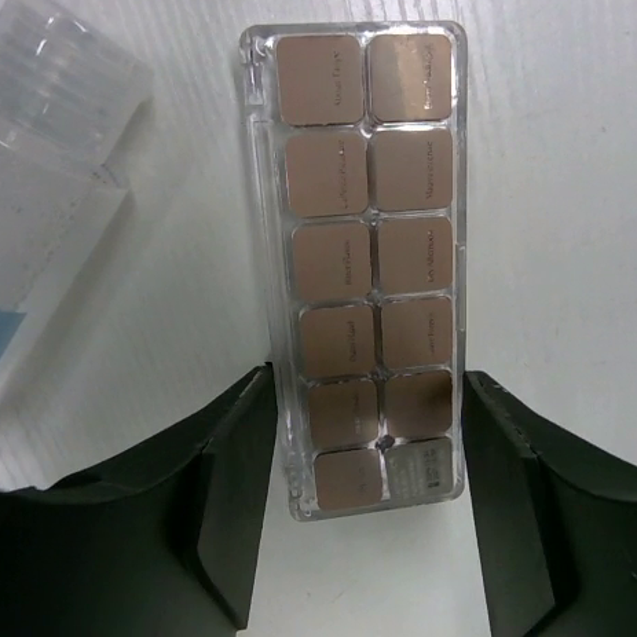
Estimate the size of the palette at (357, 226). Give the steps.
True size ≈ 12.5 cm
Endpoints: (353, 24), (363, 510)
Apparent size = √((363 - 353)² + (510 - 24)²) = 486 px
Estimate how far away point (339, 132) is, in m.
0.122
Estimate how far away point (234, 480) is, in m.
0.102
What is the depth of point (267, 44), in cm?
11.5
